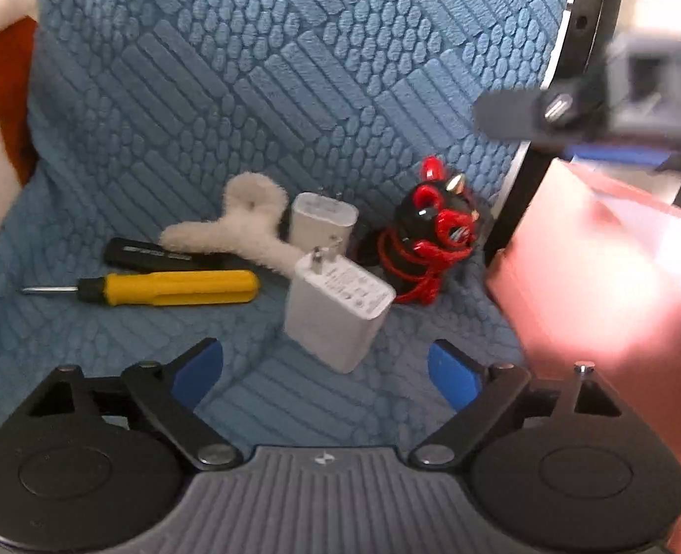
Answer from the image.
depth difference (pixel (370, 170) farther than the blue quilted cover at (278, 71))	5.3 centimeters
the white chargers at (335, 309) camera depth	19.4 centimeters
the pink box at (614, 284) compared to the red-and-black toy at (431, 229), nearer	the pink box
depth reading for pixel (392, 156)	25.0 centimeters
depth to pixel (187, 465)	5.9 centimeters
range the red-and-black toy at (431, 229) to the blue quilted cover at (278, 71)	14.3 centimeters
